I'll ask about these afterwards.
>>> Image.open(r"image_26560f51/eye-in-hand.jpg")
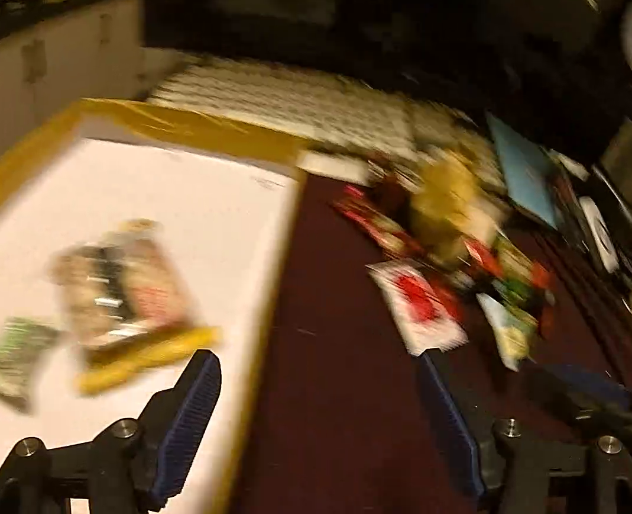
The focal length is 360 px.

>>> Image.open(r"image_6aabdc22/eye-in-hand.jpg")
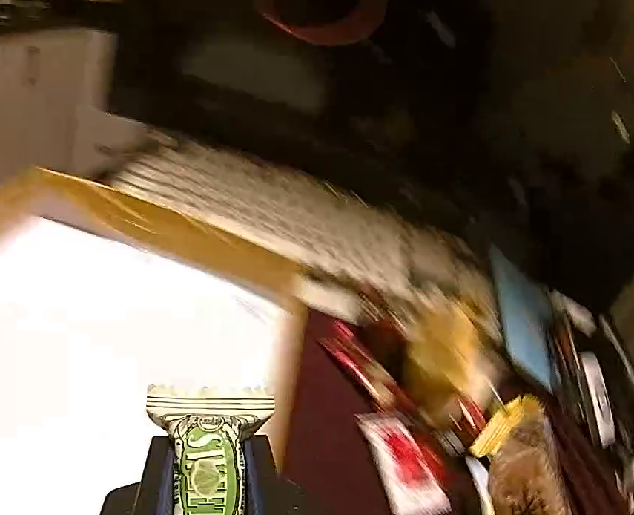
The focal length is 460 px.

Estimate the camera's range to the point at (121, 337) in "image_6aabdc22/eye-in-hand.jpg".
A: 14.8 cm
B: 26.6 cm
B
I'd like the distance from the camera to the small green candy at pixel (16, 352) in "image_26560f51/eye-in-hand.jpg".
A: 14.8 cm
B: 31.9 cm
A
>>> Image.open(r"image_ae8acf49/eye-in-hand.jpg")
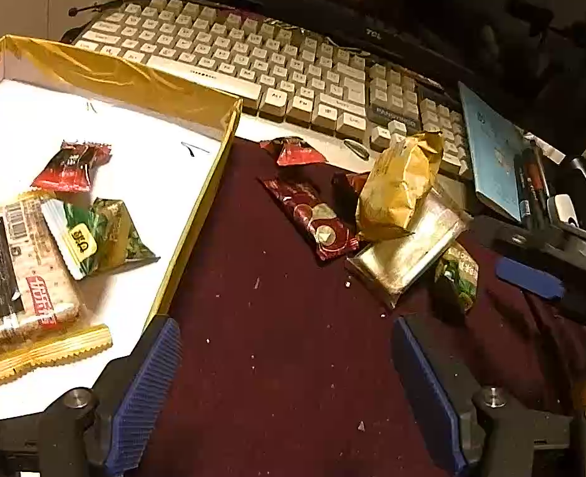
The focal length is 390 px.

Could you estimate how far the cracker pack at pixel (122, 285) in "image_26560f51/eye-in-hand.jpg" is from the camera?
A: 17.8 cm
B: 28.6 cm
A
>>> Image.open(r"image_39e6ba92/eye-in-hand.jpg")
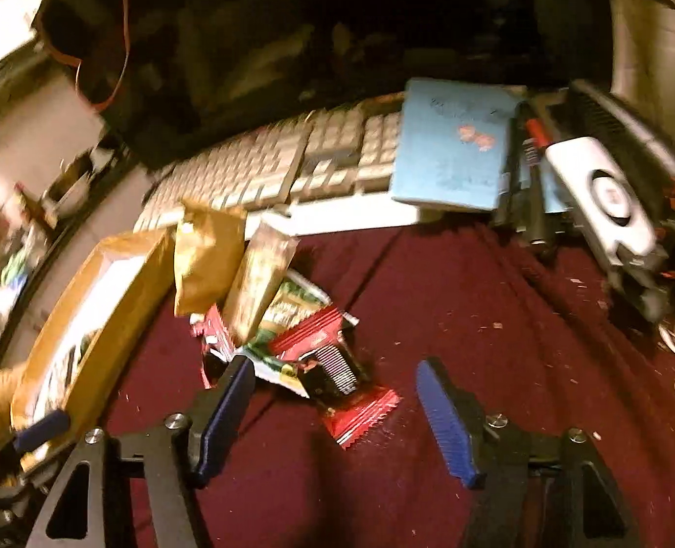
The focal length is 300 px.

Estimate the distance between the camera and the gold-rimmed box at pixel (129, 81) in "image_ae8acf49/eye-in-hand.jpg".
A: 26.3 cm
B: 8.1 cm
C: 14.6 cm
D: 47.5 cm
A
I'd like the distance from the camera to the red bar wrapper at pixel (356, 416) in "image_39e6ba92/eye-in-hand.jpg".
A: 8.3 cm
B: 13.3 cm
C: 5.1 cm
B
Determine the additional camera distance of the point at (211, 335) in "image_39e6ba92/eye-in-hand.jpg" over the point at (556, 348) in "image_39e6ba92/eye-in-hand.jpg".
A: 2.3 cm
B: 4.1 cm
B
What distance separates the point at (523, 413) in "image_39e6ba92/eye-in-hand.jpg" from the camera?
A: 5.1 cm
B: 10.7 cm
B
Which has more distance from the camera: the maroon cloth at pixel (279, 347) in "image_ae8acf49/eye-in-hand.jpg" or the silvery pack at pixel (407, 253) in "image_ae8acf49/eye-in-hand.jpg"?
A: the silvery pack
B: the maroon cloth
A
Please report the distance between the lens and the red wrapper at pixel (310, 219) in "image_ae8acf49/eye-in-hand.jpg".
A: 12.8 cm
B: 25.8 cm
B
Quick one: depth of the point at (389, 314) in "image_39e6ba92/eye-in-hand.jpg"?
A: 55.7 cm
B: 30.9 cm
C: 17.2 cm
C
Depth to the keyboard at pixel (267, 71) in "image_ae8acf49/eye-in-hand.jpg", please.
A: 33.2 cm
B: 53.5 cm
A
